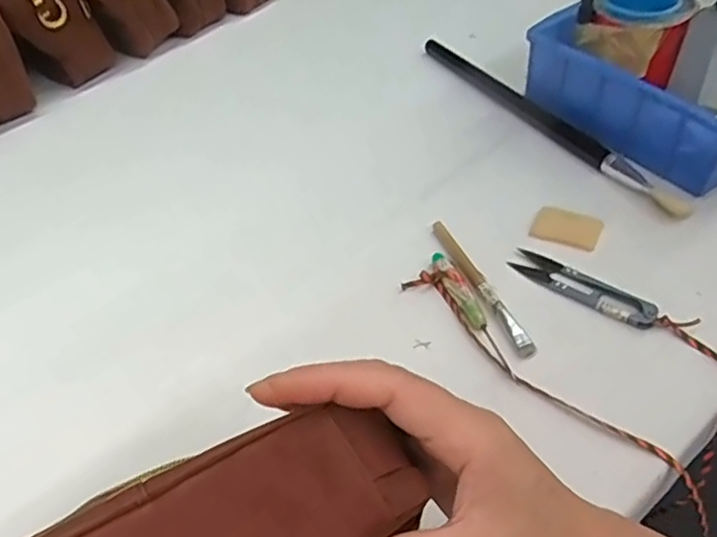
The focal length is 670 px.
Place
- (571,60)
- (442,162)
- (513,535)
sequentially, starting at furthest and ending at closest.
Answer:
(442,162) → (571,60) → (513,535)

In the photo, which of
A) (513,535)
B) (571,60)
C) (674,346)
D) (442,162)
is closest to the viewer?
(513,535)

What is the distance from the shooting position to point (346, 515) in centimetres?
22.7

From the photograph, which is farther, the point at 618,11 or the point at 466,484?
the point at 618,11

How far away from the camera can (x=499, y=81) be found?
62.3 cm

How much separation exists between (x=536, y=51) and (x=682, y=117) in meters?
0.141

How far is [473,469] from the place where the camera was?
9.20 inches

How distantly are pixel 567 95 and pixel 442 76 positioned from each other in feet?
0.429

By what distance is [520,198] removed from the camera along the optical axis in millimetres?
525

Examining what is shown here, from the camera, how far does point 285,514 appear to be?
0.749ft

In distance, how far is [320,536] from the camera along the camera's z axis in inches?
8.89

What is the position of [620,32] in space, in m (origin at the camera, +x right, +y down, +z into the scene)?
(0.209, -0.185, 0.556)

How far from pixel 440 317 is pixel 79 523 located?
268 mm

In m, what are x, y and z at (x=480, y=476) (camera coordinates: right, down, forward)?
(0.044, 0.075, 0.233)

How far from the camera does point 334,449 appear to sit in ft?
0.771

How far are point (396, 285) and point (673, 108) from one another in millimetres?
236

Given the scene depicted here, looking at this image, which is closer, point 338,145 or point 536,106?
point 536,106

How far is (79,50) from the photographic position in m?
0.640

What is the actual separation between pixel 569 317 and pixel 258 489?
0.928ft

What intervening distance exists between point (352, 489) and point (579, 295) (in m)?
0.263

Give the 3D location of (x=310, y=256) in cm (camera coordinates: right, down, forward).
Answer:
(-3.9, -0.8, 55.8)

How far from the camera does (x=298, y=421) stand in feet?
0.795

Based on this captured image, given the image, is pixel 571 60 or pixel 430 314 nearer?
pixel 430 314
